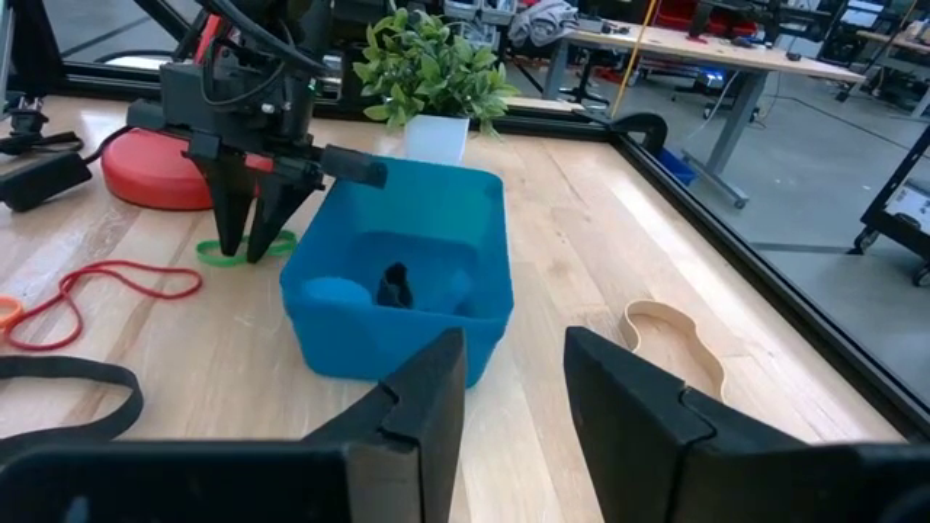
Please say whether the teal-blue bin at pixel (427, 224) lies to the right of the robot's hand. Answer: No
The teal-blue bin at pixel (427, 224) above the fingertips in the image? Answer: Yes
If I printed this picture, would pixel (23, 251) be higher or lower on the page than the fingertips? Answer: Higher
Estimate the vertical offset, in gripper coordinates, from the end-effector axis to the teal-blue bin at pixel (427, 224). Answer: 56 millimeters down
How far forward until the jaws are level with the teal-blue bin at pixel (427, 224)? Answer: 306 millimeters
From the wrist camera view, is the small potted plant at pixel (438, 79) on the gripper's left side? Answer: Yes
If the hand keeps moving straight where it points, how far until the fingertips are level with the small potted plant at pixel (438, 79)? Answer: 383 millimeters
